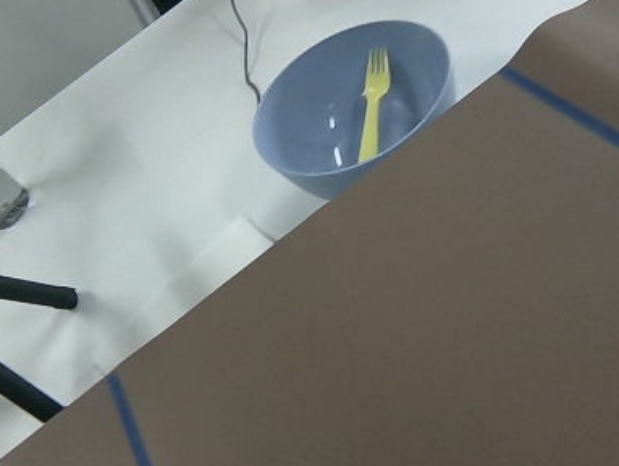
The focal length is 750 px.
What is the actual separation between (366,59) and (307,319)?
0.329m

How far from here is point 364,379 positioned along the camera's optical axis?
0.437 metres

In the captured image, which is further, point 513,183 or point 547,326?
point 513,183

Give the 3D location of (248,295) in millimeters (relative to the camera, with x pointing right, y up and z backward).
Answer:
(-41, -42, -504)

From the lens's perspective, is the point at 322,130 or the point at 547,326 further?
the point at 322,130

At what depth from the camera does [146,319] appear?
734 millimetres

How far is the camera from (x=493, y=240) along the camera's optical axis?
0.445 m

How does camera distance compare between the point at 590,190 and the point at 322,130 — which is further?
the point at 322,130

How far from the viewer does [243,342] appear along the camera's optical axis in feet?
1.594

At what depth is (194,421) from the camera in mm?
472

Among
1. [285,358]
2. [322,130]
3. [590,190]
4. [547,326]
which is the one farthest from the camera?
[322,130]

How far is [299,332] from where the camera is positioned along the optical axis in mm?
471

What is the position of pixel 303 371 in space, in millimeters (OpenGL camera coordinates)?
(-4, -84, -457)

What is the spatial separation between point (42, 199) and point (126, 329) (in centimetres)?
25.6

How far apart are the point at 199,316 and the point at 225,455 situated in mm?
101

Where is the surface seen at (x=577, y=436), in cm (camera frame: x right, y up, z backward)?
(13.2, -10.0, -36.7)

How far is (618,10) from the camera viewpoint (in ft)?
1.633

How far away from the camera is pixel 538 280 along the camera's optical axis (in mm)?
419

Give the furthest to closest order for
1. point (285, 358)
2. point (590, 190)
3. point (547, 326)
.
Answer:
1. point (285, 358)
2. point (590, 190)
3. point (547, 326)

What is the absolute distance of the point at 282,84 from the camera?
71.4 cm

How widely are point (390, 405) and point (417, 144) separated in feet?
0.600

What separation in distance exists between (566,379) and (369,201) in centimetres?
18.1

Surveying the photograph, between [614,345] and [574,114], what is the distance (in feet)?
0.521
